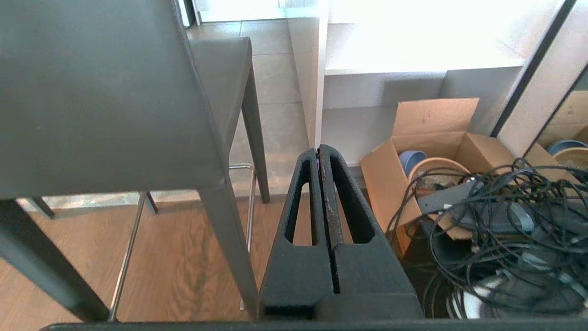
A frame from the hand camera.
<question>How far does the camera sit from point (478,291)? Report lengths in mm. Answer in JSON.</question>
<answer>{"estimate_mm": 503}</answer>
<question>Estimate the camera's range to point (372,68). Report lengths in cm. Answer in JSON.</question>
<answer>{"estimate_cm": 76.5}</answer>
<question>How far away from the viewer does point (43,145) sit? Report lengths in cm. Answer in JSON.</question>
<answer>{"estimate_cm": 31.2}</answer>
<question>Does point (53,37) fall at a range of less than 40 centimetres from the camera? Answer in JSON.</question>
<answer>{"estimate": true}</answer>
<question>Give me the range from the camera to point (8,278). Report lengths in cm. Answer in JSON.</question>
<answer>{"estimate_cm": 84.7}</answer>
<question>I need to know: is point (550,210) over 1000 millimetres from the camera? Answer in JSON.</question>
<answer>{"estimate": false}</answer>
